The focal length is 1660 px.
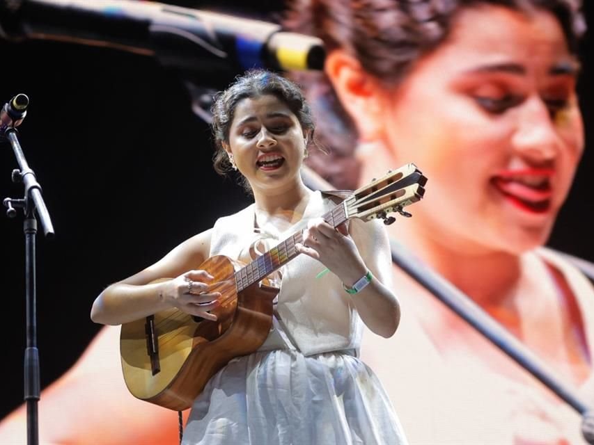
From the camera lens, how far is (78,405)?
20.3 ft

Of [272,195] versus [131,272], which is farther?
[131,272]

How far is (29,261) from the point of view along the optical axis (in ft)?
14.5

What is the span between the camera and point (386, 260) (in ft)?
13.5

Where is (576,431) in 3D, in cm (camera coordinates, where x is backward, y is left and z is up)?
(-619, -104, -78)

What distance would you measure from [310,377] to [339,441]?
197 mm

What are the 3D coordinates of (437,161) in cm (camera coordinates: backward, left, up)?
(-659, -56, 24)

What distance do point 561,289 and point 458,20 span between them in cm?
117

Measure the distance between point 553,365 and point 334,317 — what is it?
2.51 meters

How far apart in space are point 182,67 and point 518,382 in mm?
1876

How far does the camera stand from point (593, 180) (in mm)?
6962

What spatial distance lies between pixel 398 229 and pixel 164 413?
119cm

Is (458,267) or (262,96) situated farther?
(458,267)

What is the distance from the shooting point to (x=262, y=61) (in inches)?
266

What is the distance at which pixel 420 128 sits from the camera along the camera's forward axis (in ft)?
21.8

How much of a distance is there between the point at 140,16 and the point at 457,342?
6.18 feet

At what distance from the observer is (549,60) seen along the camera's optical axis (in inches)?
268

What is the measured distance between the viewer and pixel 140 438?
613 centimetres

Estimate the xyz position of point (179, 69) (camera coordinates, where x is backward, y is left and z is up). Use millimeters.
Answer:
(-6817, 483, 630)

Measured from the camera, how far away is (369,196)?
144 inches

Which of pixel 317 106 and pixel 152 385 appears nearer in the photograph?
pixel 152 385
